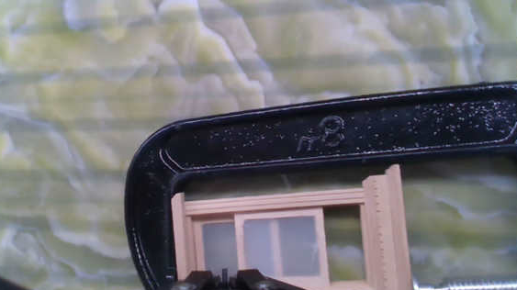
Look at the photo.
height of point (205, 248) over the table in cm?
1.7 centimeters
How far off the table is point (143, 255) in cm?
1.8 centimeters
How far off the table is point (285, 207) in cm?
1.8 centimeters
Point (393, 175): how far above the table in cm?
2.4 centimeters
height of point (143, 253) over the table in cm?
1.8 centimeters
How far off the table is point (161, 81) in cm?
0.0 centimeters
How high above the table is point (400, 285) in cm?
2.3 centimeters
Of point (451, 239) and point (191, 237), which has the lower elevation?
point (451, 239)
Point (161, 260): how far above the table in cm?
1.9 centimeters
